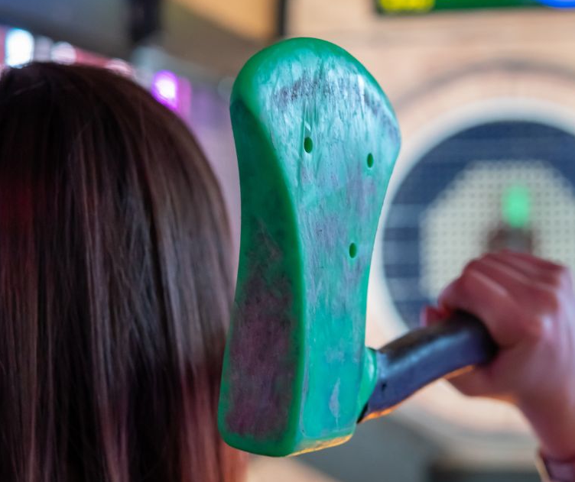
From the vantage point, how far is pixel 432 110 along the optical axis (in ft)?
6.34

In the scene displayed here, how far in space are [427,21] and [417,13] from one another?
5 cm

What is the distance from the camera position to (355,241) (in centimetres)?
31

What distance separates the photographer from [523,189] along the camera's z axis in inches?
73.0

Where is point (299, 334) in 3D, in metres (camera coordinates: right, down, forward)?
(0.00, 0.03, 0.28)

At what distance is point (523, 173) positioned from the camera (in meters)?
1.87

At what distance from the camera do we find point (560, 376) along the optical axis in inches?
19.6

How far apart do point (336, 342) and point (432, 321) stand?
189 mm

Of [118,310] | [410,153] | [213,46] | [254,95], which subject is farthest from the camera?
[410,153]

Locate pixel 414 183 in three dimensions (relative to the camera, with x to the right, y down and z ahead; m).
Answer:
(0.28, -0.13, 1.91)

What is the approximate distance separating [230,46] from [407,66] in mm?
458

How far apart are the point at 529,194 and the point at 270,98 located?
1684 millimetres

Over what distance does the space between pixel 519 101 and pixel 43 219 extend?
168 centimetres

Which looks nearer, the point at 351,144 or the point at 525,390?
the point at 351,144

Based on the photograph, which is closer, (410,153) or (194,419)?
(194,419)

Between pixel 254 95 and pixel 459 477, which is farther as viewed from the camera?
pixel 459 477

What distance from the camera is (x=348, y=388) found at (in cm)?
31

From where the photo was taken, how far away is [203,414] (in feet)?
1.26

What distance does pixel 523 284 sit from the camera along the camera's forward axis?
1.58 feet

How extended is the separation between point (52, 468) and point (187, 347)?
0.07 meters

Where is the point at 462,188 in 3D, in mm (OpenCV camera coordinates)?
(379, -114, 1887)

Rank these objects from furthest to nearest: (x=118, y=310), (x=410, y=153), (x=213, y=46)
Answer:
(x=410, y=153)
(x=213, y=46)
(x=118, y=310)

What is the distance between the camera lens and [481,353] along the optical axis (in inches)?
18.3
